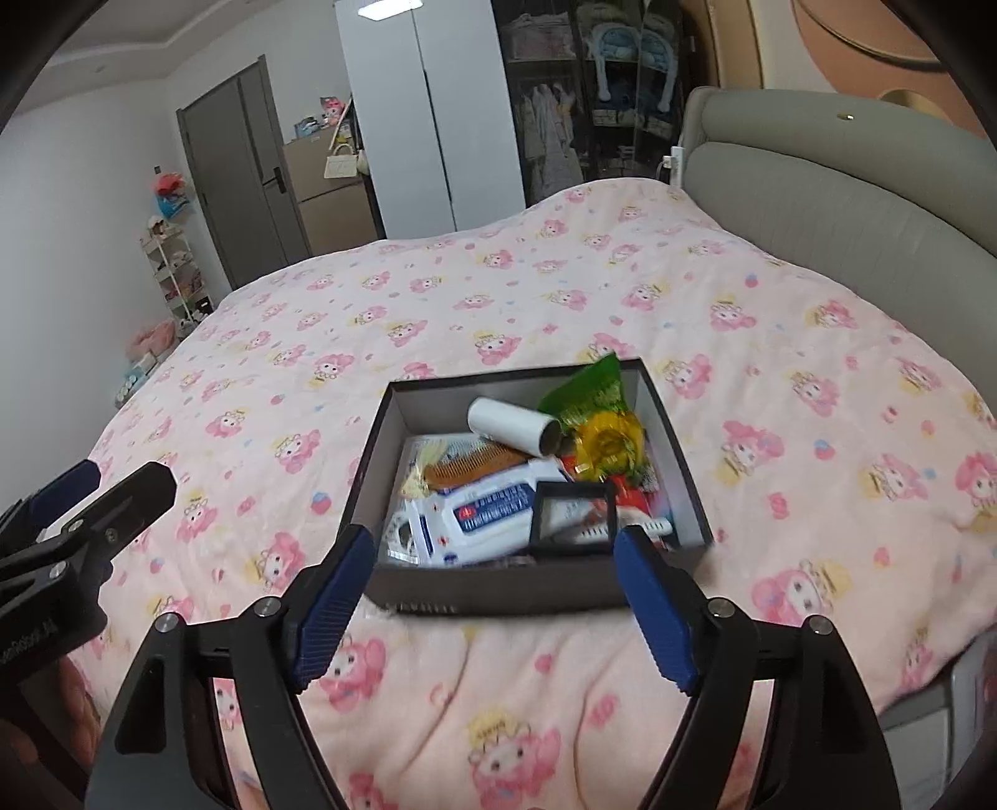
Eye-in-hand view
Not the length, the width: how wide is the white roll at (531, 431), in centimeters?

Close to 4.2 centimeters.

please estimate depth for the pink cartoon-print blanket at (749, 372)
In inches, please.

It's 17.3 inches away.

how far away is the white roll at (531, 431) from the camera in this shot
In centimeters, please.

Estimated at 38.4 centimeters.

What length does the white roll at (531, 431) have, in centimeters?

10.7 centimeters end to end.

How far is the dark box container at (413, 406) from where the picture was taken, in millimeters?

Depth: 458 millimeters.

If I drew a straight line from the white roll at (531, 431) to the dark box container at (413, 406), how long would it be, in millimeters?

Around 156 millimeters.

